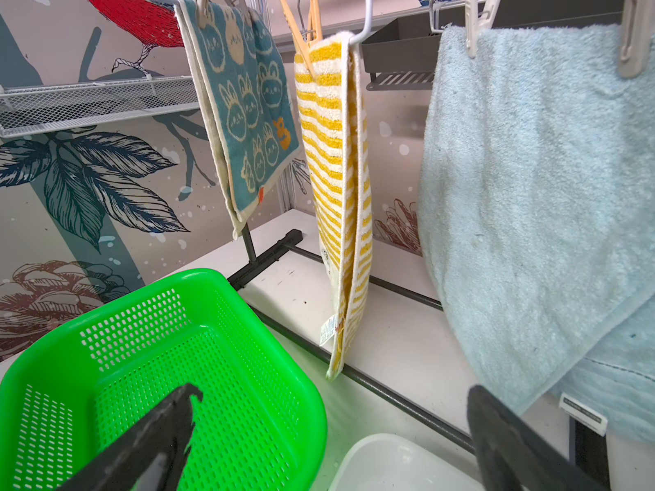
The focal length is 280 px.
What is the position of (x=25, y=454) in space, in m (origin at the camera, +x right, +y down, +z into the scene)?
(-0.304, 0.196, 0.280)

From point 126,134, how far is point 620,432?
0.819 metres

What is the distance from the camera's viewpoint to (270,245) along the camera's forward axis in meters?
0.710

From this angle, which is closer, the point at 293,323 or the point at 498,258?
the point at 498,258

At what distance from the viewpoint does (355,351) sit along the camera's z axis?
435mm

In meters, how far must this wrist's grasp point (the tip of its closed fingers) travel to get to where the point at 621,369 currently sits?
0.211

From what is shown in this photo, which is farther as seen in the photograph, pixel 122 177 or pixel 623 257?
pixel 122 177

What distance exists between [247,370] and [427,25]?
565 mm

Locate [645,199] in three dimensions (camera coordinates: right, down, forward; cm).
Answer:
(18.5, -2.5, 15.8)

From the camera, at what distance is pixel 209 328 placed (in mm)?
487

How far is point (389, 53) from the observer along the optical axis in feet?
1.229

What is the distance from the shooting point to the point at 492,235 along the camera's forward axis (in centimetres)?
29.1

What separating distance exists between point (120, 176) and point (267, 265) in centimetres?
35.6

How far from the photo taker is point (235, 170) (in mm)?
357

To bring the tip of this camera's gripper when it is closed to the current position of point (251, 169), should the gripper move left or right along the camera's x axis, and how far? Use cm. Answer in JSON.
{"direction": "left", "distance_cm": 11.0}

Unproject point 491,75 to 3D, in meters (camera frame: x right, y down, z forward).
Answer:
(0.147, -0.143, 0.245)

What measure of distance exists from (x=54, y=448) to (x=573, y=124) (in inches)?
22.61

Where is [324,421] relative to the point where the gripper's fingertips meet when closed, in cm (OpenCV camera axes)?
(-0.4, 10.5, 16.6)

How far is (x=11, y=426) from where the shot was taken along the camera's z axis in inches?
11.30

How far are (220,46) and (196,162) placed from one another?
0.441 meters

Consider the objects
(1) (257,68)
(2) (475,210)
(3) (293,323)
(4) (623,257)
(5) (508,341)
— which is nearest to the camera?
(4) (623,257)

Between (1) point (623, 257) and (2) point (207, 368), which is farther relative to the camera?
(2) point (207, 368)

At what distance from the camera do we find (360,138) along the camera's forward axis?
0.652 ft

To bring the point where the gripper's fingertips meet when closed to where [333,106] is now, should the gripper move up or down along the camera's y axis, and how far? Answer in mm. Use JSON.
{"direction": "up", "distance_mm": 151}

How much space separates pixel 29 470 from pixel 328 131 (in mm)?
422

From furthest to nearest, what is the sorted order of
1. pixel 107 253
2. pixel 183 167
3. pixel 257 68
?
1. pixel 183 167
2. pixel 107 253
3. pixel 257 68

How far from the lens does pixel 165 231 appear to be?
68.6cm
